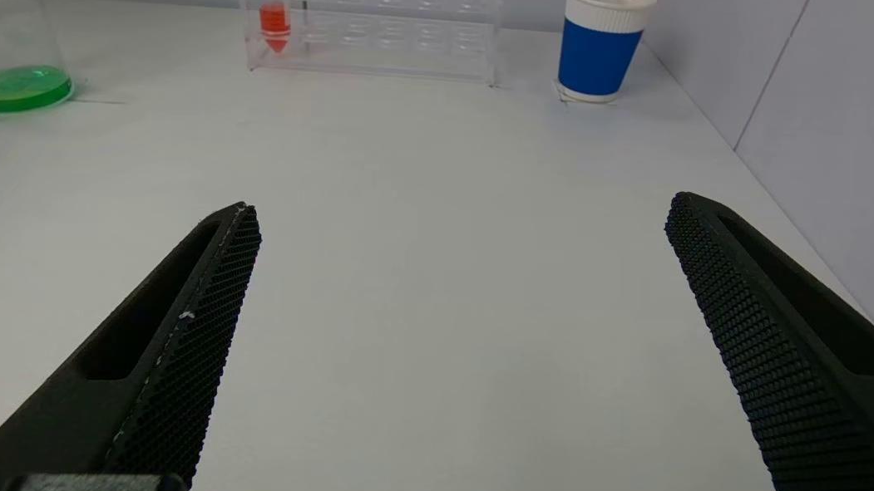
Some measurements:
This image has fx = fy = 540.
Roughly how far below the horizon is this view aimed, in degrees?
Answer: 40
